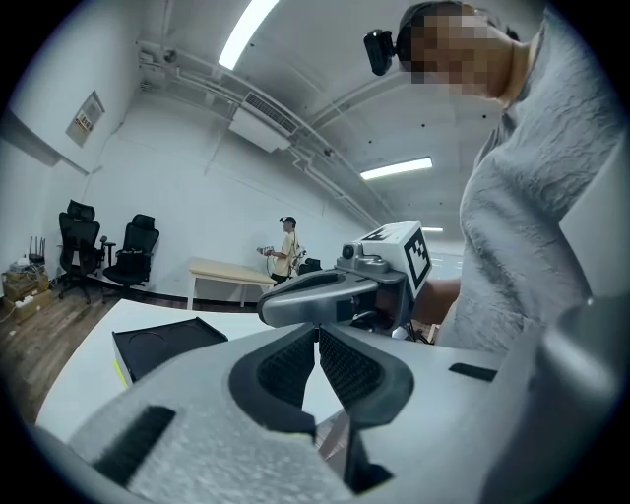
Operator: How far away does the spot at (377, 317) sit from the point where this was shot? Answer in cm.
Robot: about 14 cm
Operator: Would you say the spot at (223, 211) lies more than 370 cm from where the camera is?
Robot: no
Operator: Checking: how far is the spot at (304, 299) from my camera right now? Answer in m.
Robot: about 0.11 m
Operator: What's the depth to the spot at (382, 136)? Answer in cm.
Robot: about 212 cm
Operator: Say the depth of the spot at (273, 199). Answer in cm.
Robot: about 255 cm
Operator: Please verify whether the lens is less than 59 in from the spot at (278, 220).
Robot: no
